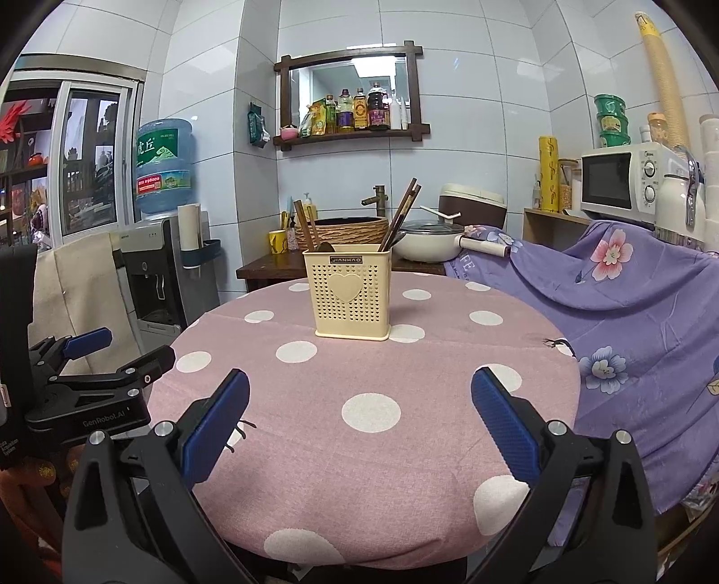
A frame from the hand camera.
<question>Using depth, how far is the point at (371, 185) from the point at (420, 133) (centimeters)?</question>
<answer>36.1</answer>
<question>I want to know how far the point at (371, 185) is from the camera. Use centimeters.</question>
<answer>129.8</answer>
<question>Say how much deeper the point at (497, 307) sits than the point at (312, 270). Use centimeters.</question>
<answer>11.2</answer>
